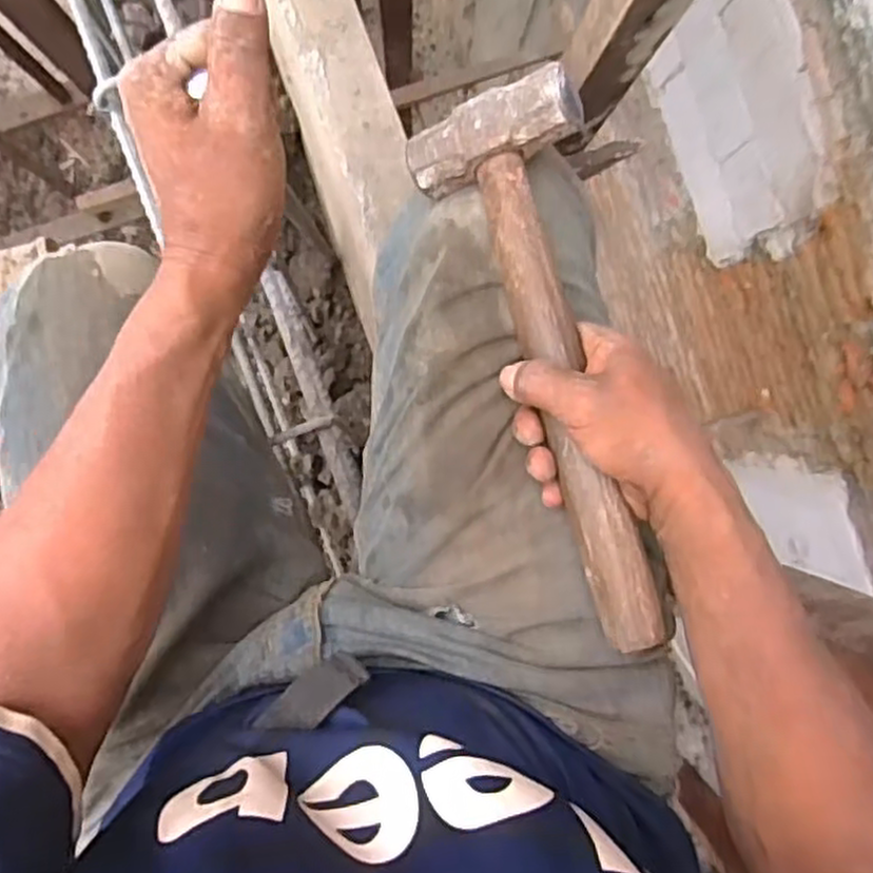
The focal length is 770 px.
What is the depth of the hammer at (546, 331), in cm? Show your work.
Edges: (449, 115), (670, 637)
Real size parallel to the image plane ≈ 30.7 cm
Size in pixels = √((670 - 449)² + (637 - 115)²) = 567 px
Depth = focal length · real size / size in pixels = 770 · 30.7 / 567 = 41.7 cm
